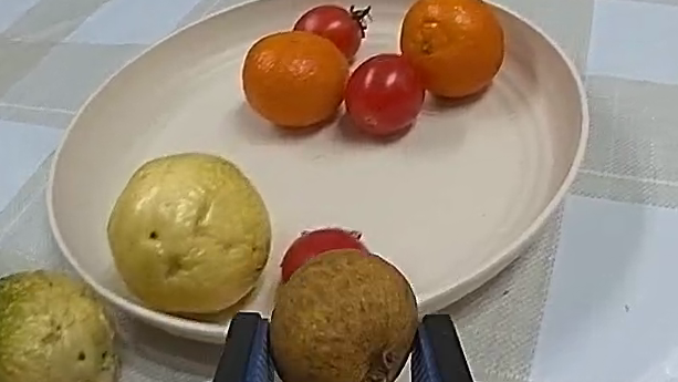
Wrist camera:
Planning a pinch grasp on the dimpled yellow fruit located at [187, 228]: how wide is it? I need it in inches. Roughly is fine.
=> Probably around 2 inches.
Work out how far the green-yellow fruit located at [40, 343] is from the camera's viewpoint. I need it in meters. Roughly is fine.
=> Maybe 0.16 meters.
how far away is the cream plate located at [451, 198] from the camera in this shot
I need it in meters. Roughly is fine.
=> I'd estimate 0.23 meters.
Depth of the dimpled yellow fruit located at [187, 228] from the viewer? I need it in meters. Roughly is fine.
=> Its depth is about 0.18 meters.
